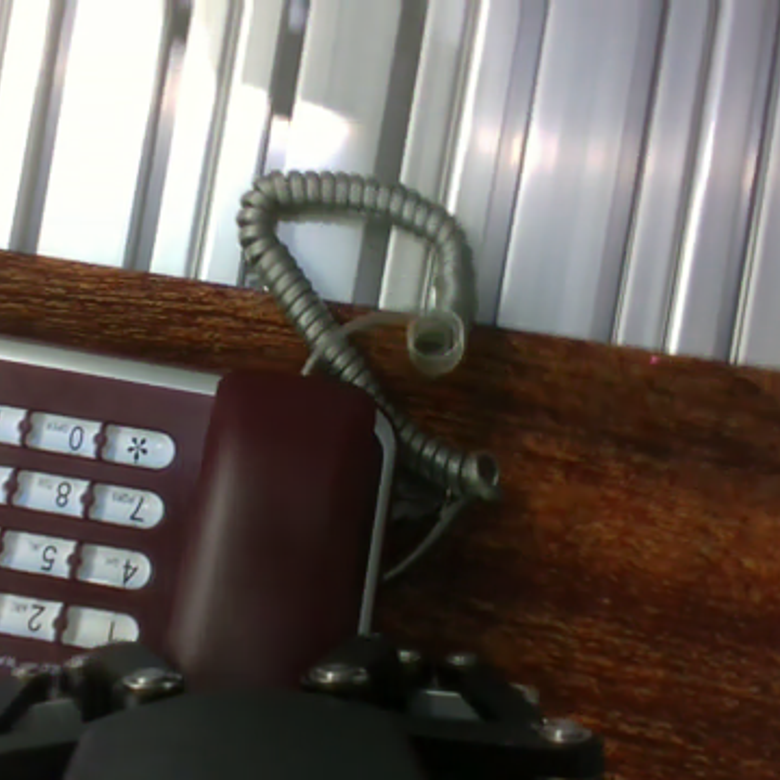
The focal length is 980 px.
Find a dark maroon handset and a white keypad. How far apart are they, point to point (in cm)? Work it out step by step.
Dark maroon handset: pixel (276, 586), depth ~ 28.8 cm
White keypad: pixel (33, 553), depth ~ 29.3 cm
Offset in the image plane ~ 7.3 cm
Depth offset = 29.3 - 28.8 = 0.5 cm
Distance = sqrt(offset in the image plane**2 + depth offset**2) = sqrt(7.3**2 + 0.5**2) = 7.3 cm
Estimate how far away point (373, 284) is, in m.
0.33
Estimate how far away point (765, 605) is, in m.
0.32
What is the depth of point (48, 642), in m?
0.29
